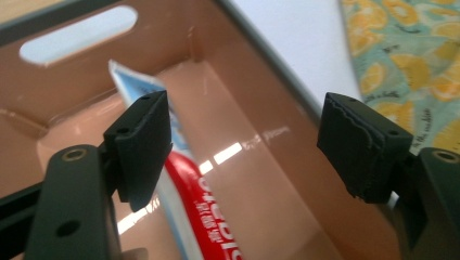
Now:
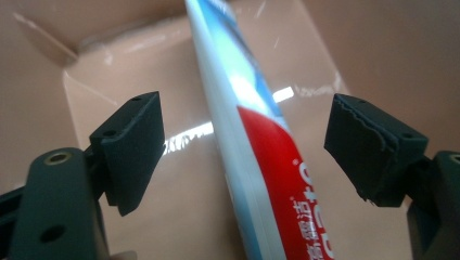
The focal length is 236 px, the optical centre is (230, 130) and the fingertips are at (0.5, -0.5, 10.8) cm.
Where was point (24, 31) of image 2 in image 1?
[7, 120]
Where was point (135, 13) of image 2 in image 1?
[90, 91]
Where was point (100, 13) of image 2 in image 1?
[63, 96]
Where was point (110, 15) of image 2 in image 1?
[71, 96]
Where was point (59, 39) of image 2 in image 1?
[33, 120]
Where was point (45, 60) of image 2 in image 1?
[22, 136]
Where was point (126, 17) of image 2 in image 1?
[83, 95]
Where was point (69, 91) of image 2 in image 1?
[42, 156]
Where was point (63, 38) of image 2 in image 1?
[36, 119]
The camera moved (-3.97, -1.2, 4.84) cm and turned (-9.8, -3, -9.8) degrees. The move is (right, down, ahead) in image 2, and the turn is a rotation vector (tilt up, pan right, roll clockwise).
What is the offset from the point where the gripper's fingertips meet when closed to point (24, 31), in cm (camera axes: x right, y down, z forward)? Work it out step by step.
Same point in image 1: (7, 120)
Lens distortion: small, but there's too little parallax to triangulate reliably
Depth by eye ≈ 13.3 cm
Right of the camera = (x - centre x) × depth / focal length = (24 - 230) × 13.3 / 236 = -11.6 cm
Down from the camera = (y - centre y) × depth / focal length = (31 - 130) × 13.3 / 236 = -5.6 cm
Offset = (right, down, depth) - fingertips = (-11.6, -5.6, 13.3) - (0.5, -0.5, 10.8) = (-12.1, -5.1, 2.5) cm
Between the fingers? no
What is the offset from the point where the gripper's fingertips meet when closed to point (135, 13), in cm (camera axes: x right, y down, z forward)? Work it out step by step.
Same point in image 1: (90, 91)
Lens distortion: small
Without the rotation = (90, 91) rotated by (9.8, 3, 9.8) degrees = (112, 27)
Disparity in x = 112 - 135 = -23 px
Pixels from centre = 112 - 230 = -118 px
Depth = (focal length × move right - pixels from centre × move ahead) / disparity = (236 × (-3.97) - (-118) × 4.84) / (-23) = (-936.92 - (-571.12)) / (-23) = -365.8 / (-23) = 15.9 cm
Right of the camera = (x - centre x) × depth / focal length = (135 - 230) × 15.9 / 236 = -6.4 cm
Down from the camera = (y - centre y) × depth / focal length = (13 - 130) × 15.9 / 236 = -7.9 cm
Offset = (right, down, depth) - fingertips = (-6.4, -7.9, 15.9) - (0.5, -0.5, 10.8) = (-6.9, -7.4, 5.1) cm
Between the fingers? no
